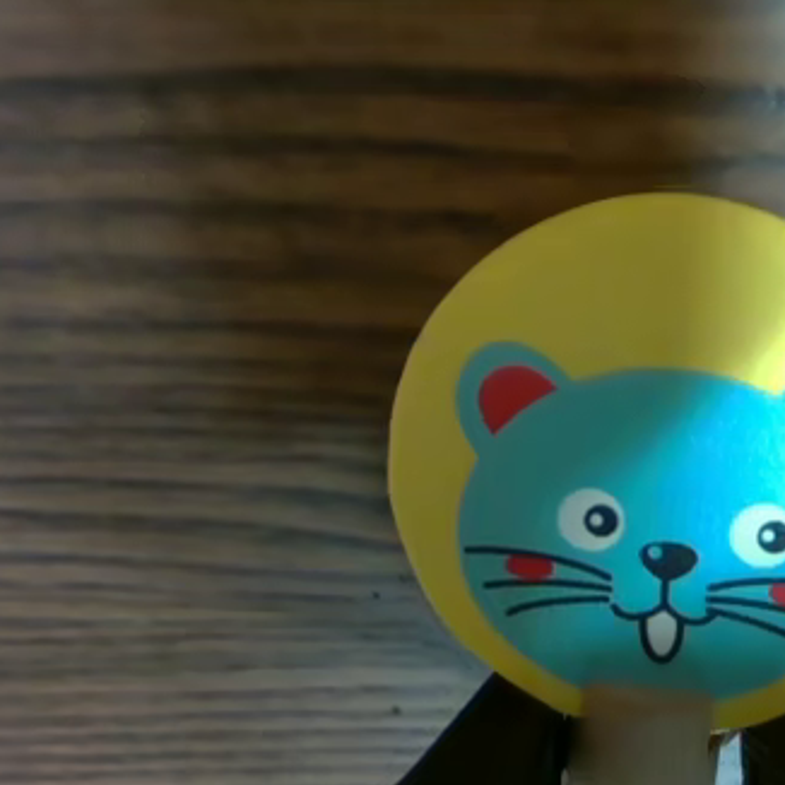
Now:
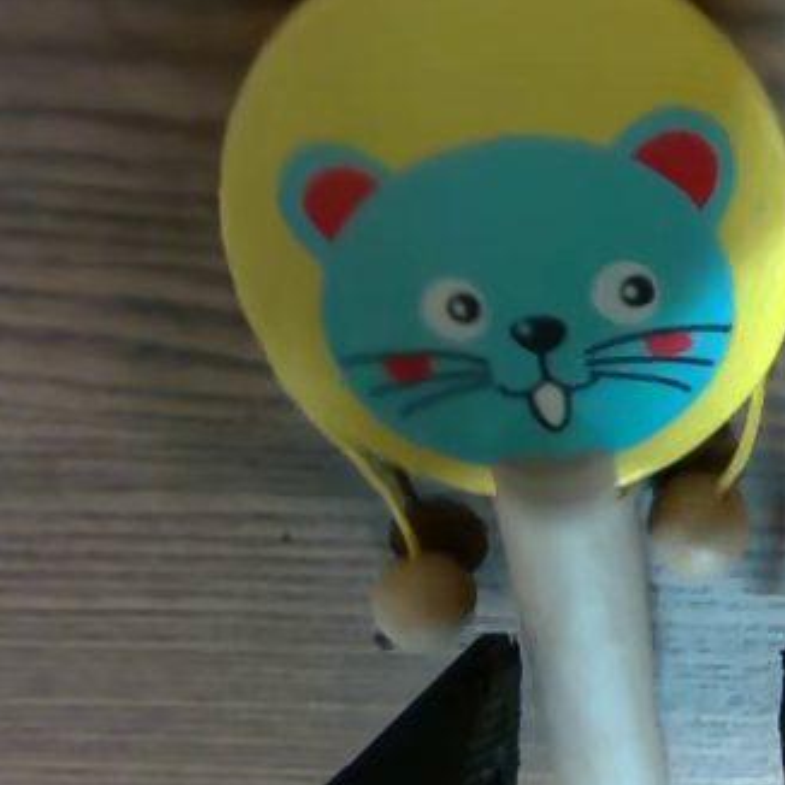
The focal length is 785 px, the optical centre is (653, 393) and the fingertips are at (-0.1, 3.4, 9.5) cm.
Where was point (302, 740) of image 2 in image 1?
out of view
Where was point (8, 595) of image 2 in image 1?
[102, 780]
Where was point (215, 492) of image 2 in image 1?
[329, 667]
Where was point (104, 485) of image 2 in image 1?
[220, 665]
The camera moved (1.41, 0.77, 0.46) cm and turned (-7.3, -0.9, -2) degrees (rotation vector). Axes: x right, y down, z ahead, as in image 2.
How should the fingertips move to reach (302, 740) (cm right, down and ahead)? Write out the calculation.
Same point in image 1: out of view, so can't triangulate
Depth by eye ≈ 12.1 cm
Right of the camera = (x - centre x) × depth / focal length = (302 - 653) × 12.1 / 785 = -5.4 cm
Down from the camera = (y - centre y) × depth / focal length = (740 - 393) × 12.1 / 785 = 5.3 cm
Offset = (right, down, depth) - fingertips = (-5.4, 5.3, 12.1) - (-0.1, 3.4, 9.5) = (-5.3, 1.9, 2.6) cm
Between the fingers? no
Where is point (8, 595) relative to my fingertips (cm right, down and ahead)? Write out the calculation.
Same point in image 1: (102, 780)
Lens distortion: small
Corrected for the turn = (102, 780) rotated by (7.3, 0.9, 2) degrees = (136, 641)
Disparity in x = 136 - 8 = 128 px
Pixels from centre = 136 - 653 = -517 px
Depth = (focal length × move right - pixels from centre × move ahead) / disparity = (785 × 1.41 - (-517) × 0.46) / 128 = (1106.85 - (-237.82)) / 128 = 1344.67 / 128 = 10.5 cm
Right of the camera ≈ -8.8 cm
Down from the camera ≈ 2.7 cm
Offset = (right, down, depth) - fingertips = (-8.8, 2.7, 10.5) - (-0.1, 3.4, 9.5) = (-8.7, -0.7, 1.0) cm
Between the fingers? no
